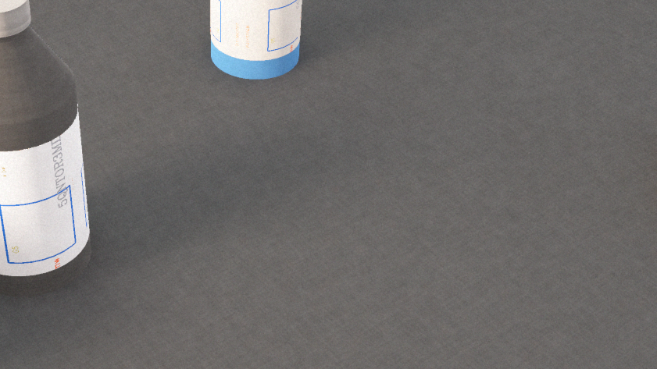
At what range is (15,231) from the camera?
0.58m

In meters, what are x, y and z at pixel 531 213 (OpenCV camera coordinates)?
(0.120, 0.017, 0.690)

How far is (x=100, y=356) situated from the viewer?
0.58 metres

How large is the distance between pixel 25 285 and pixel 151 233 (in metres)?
0.08

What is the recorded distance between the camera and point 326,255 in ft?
2.14

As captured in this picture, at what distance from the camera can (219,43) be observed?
2.547 feet

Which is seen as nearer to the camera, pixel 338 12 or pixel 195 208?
pixel 195 208

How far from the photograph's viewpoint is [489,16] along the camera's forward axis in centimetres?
86.4

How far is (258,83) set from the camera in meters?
0.78

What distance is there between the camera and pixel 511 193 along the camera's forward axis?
0.70 meters

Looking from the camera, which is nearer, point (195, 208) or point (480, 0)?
point (195, 208)

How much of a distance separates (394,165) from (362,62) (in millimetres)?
116

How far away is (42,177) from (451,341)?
22.3 centimetres

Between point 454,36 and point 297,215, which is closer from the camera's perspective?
point 297,215

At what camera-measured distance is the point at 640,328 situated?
62.1 cm

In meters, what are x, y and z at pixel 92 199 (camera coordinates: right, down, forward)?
(-0.137, 0.009, 0.677)

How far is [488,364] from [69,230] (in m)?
0.23
